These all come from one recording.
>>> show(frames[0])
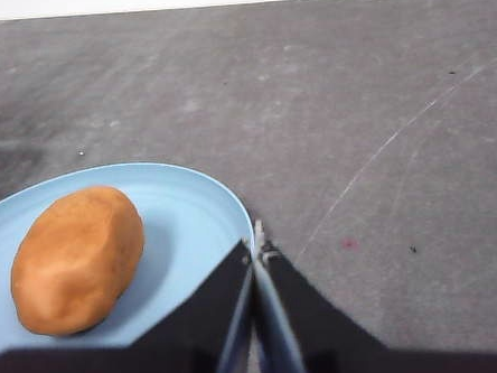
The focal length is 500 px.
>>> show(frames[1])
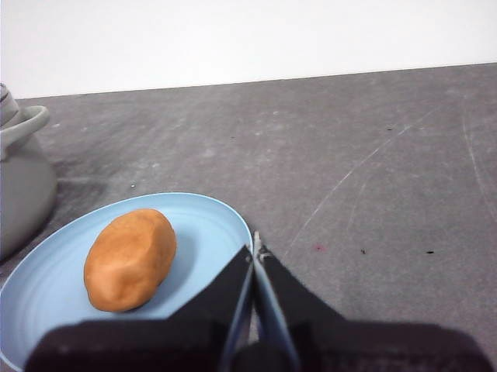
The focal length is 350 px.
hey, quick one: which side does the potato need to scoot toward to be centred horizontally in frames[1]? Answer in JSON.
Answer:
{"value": "right"}
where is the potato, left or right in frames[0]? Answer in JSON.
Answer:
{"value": "left"}
